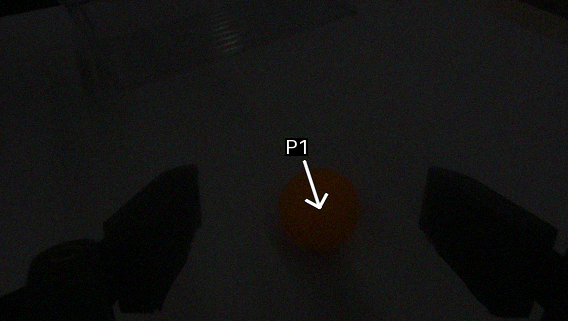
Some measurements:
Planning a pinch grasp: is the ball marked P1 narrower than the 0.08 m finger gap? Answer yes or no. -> yes
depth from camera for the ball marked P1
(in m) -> ~0.130 m
